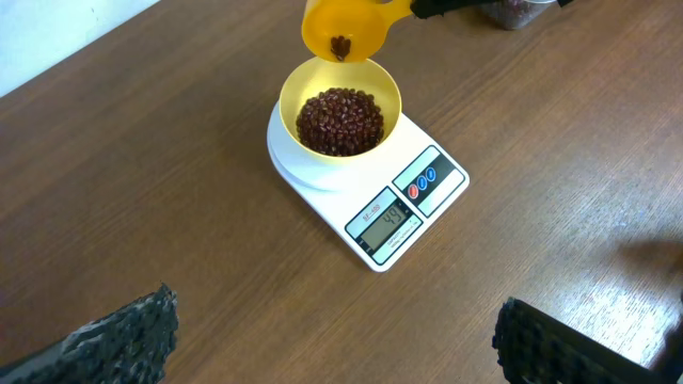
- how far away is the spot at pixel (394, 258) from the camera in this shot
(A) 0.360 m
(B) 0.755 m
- A
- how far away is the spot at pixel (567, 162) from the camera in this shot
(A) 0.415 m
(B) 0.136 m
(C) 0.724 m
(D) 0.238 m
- A
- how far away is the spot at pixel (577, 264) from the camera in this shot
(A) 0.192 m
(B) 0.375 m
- B
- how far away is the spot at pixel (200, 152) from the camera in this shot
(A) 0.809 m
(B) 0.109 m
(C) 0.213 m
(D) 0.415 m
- D
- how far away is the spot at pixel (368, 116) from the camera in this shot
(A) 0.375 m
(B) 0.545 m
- A
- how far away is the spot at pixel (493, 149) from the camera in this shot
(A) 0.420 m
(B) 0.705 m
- A
